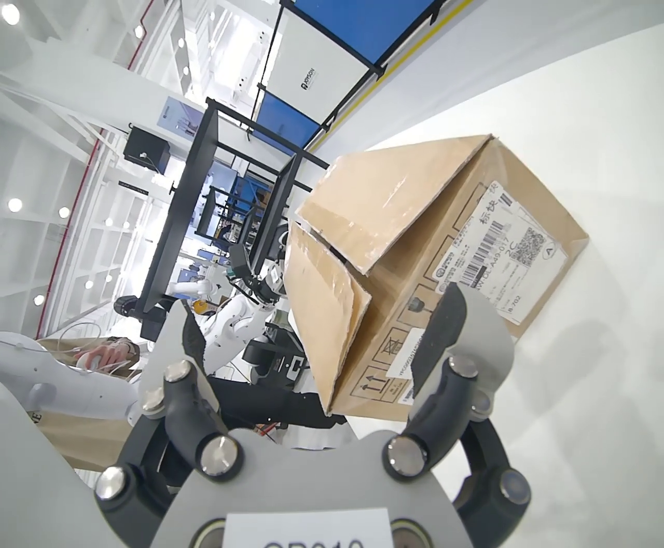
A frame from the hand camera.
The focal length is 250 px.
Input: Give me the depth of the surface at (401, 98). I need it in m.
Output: 2.00 m.
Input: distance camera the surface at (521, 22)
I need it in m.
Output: 1.11 m.
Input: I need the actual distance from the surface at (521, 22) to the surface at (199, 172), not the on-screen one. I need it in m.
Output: 1.74 m.
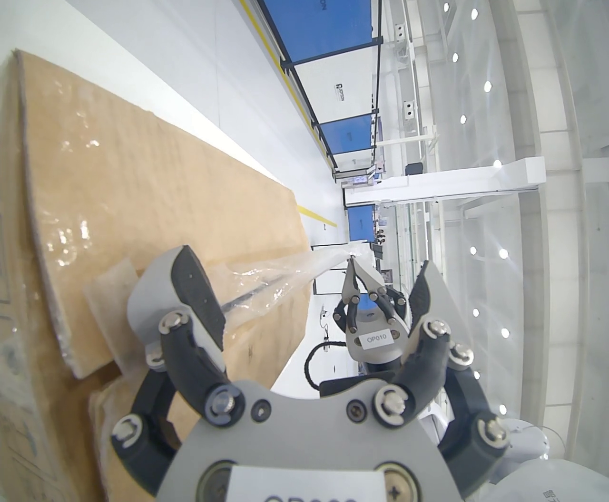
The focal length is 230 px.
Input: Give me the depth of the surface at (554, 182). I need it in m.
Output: 4.03 m.
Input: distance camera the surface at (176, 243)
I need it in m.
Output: 0.14 m.
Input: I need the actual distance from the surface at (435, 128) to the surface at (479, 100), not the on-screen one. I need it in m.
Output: 1.11 m.
